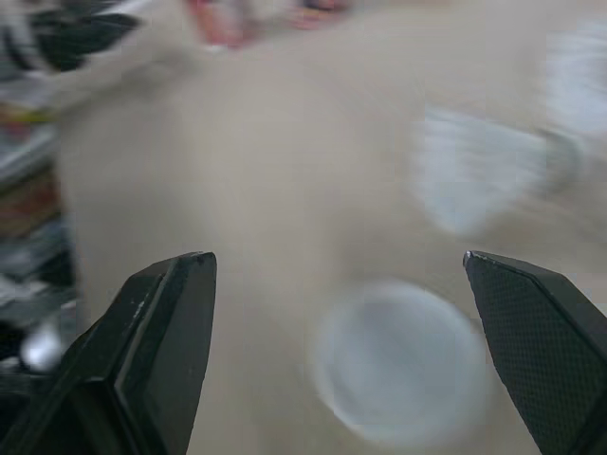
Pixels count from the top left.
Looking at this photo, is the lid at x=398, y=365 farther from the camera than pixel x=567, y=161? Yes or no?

no

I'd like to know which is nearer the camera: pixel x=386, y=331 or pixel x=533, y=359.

pixel x=533, y=359

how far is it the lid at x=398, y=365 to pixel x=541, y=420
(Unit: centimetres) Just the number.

10.0

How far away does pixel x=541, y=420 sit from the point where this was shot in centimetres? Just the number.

7.0

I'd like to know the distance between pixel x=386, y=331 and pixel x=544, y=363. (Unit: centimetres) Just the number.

11.2

